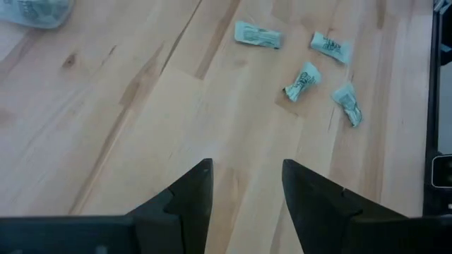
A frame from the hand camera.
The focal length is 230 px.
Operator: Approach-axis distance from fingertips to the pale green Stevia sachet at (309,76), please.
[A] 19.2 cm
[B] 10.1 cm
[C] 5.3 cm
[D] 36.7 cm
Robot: A
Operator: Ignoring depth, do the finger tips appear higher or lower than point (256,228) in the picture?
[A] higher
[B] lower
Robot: A
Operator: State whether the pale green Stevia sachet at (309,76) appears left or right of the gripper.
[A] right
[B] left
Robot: A
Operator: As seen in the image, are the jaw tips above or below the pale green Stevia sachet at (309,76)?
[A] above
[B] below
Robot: B
